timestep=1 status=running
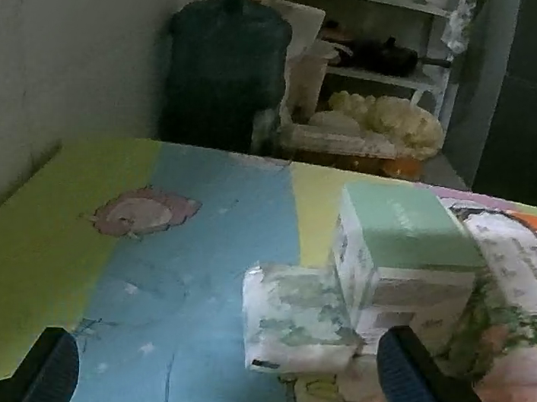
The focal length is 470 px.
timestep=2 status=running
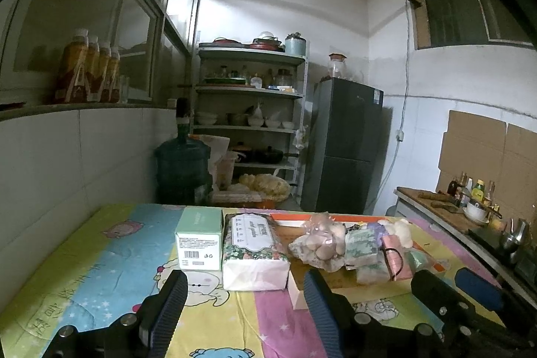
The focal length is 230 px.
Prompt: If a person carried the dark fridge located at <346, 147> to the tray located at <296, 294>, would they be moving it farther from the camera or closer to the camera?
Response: Closer

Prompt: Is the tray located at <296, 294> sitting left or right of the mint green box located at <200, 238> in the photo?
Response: Right

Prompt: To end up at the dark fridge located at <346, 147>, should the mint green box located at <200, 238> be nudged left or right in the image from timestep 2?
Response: Right

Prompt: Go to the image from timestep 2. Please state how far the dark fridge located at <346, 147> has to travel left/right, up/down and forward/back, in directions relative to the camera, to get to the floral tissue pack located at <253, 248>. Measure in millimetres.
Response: 886 mm left, 634 mm down and 1575 mm back

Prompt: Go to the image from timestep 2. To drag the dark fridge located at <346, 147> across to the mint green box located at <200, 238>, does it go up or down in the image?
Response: Down

